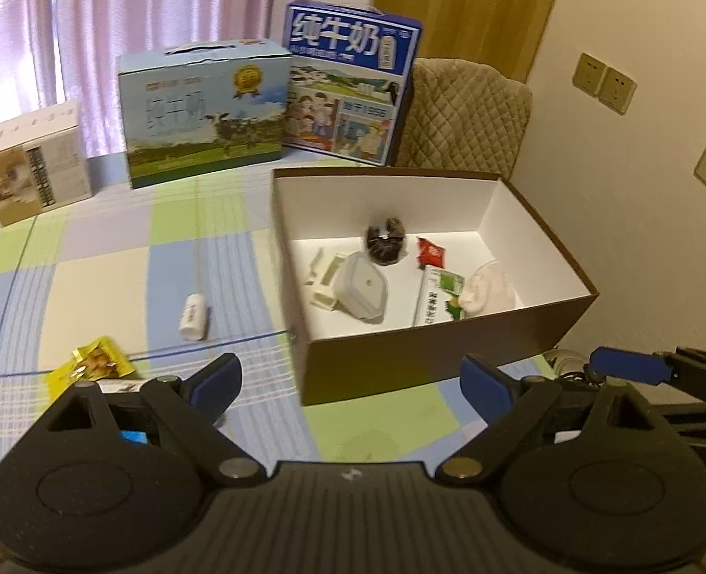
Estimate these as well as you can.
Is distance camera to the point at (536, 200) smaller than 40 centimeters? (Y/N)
N
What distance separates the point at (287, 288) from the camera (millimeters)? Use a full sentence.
From where the picture was taken, the point at (287, 288) is about 366 millimeters away.
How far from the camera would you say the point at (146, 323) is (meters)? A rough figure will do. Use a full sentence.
From the viewpoint of this photo, the point at (146, 323) is 0.39 meters away.
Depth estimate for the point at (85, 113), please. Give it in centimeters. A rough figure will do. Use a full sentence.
Relative to the camera, the point at (85, 113) sits at a depth of 112 centimeters.
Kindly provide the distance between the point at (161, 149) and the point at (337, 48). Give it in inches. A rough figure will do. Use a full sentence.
Measured in 3D, the distance from the point at (161, 149) to the point at (337, 48) is 13 inches.
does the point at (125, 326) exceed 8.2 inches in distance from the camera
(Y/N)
Y
